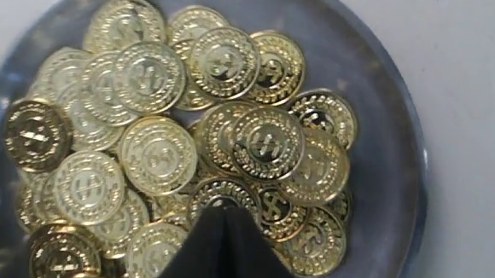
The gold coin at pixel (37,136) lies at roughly 19.8 cm from the camera.
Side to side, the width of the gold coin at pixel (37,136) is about 3.3 cm.
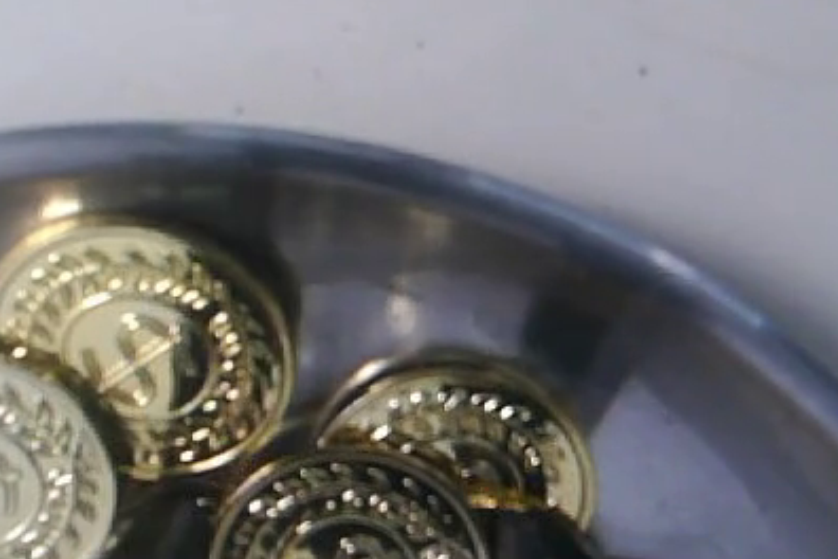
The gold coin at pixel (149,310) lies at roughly 11.4 cm from the camera.
